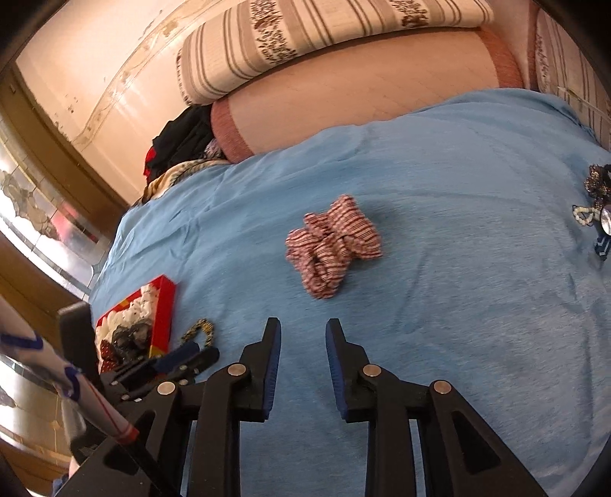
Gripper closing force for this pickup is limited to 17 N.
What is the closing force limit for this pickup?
17 N

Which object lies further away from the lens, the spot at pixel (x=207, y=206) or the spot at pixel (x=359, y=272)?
That would be the spot at pixel (x=207, y=206).

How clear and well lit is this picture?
The scene is fairly evenly lit and mostly clear, with a bright patch at the left edge.

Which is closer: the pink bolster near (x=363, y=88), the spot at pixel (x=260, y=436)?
The spot at pixel (x=260, y=436) is nearer.

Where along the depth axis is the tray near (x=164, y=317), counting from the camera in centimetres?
Roughly 28.6 cm.

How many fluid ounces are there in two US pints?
There are 32 US fluid ounces in two US pints.

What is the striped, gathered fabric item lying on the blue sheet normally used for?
Tying up hair

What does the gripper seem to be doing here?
Reaching for a fabric item on the bed

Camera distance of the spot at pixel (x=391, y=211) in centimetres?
Close to 23.2 cm.

